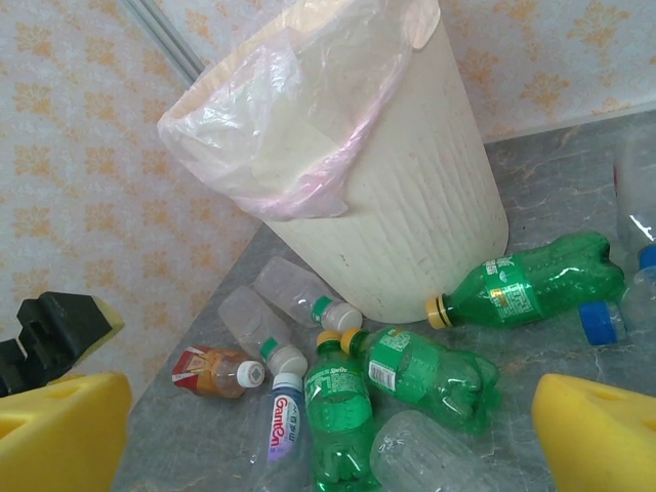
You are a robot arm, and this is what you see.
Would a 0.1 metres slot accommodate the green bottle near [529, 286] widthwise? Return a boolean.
True
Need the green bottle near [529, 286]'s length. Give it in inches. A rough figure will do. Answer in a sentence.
Based on the photo, the length of the green bottle near [529, 286] is estimated at 6 inches.
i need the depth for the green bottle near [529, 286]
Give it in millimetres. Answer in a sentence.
Looking through the camera, the green bottle near [529, 286] is about 329 millimetres away.
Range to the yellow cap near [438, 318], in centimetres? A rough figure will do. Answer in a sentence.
The yellow cap near [438, 318] has a depth from the camera of 38 centimetres.
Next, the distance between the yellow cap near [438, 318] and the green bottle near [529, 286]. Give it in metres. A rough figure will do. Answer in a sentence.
As the crow flies, the yellow cap near [438, 318] to the green bottle near [529, 286] is 0.09 metres.
